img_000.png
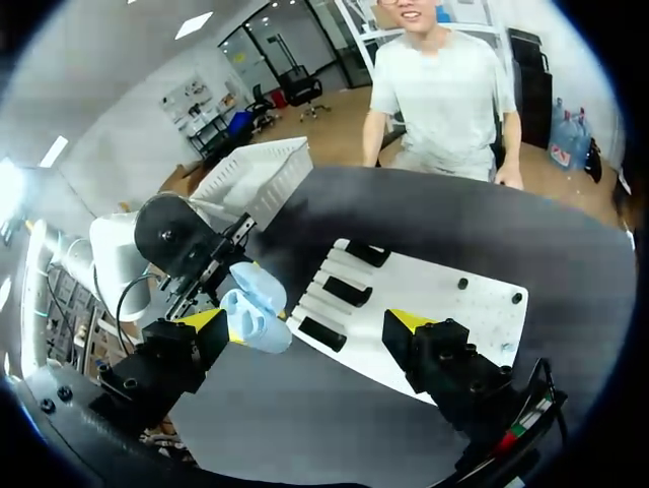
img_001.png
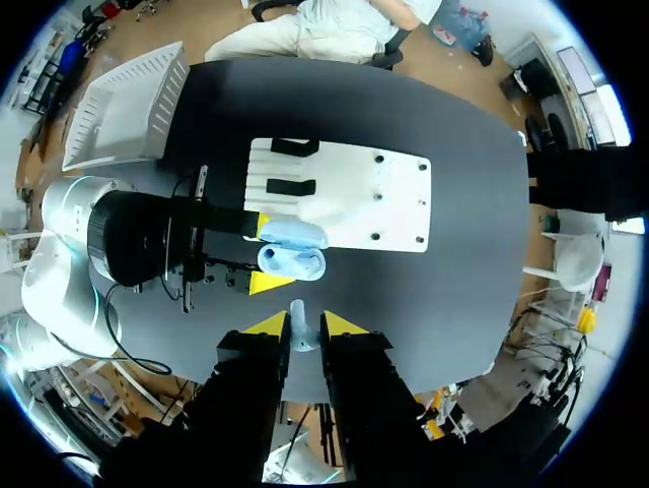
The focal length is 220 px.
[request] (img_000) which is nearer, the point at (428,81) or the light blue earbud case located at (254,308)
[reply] the light blue earbud case located at (254,308)
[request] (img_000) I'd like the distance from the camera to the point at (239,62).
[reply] about 325.4 cm
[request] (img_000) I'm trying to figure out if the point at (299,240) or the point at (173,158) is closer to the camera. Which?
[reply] the point at (299,240)
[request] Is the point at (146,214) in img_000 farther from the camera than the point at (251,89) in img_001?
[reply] no
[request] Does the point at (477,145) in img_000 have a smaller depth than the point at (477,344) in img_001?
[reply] no
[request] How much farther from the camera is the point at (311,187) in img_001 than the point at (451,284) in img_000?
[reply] 5.9 cm
